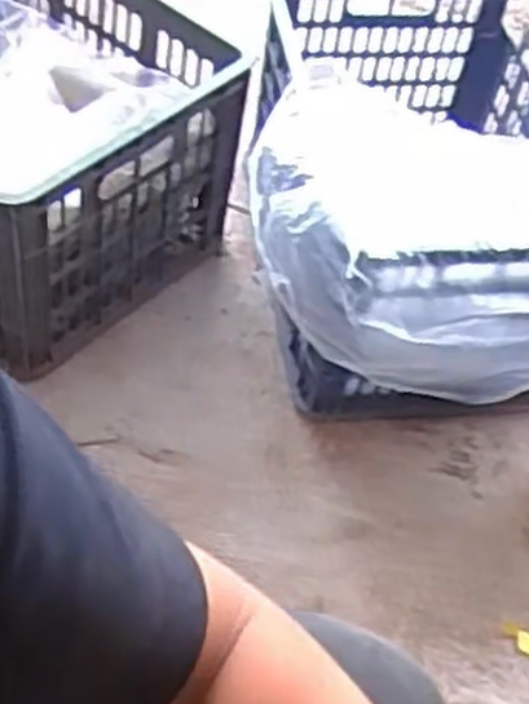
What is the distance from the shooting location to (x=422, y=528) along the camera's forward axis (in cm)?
103.5

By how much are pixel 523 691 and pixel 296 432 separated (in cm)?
33.5

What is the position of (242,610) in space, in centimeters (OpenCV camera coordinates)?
(-0.8, 9.2, 36.6)

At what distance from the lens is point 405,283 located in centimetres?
94.4

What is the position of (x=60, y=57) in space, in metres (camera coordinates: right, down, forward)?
(-0.253, -0.365, 1.208)

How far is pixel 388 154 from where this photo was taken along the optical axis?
1.025 meters

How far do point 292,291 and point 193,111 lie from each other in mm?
243

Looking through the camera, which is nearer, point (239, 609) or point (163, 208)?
point (239, 609)

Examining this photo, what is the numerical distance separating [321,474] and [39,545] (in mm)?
796

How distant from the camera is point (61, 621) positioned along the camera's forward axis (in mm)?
304

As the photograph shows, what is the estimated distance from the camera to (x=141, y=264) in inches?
46.14

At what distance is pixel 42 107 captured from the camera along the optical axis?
1073 mm

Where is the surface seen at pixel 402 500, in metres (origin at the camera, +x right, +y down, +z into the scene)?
(0.142, 0.153, 1.061)

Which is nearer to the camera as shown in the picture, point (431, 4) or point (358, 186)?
point (358, 186)

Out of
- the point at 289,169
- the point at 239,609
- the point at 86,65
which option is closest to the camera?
the point at 239,609

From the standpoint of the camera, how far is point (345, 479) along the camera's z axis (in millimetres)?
1079

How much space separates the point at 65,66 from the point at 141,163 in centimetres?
27.7

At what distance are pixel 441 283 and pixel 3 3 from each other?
0.713 meters

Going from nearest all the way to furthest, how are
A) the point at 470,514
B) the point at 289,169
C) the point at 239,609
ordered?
the point at 239,609, the point at 289,169, the point at 470,514

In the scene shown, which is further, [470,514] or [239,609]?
[470,514]

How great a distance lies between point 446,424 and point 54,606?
86.4 cm

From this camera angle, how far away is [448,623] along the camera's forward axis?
3.248 ft

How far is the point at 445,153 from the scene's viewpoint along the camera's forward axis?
100.5 cm
